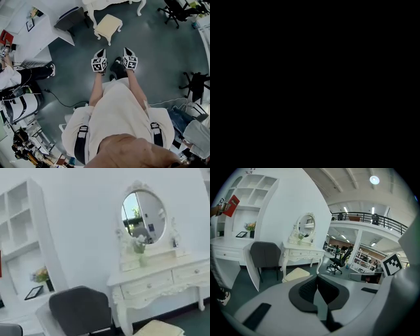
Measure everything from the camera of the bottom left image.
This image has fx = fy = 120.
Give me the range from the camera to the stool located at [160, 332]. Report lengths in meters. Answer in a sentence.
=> Measured from the camera, the stool located at [160, 332] is 0.581 m away.
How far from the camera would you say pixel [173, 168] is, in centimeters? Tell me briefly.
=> Pixel [173, 168] has a depth from the camera of 117.3 cm.
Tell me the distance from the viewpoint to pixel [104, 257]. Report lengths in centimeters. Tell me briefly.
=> The distance between the lens and pixel [104, 257] is 124.1 cm.
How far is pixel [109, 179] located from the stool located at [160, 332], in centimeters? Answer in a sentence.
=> The distance from pixel [109, 179] to the stool located at [160, 332] is 140.9 cm.
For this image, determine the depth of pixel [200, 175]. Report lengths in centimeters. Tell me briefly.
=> Pixel [200, 175] sits 115.4 cm from the camera.
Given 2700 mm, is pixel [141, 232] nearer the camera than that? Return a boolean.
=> True
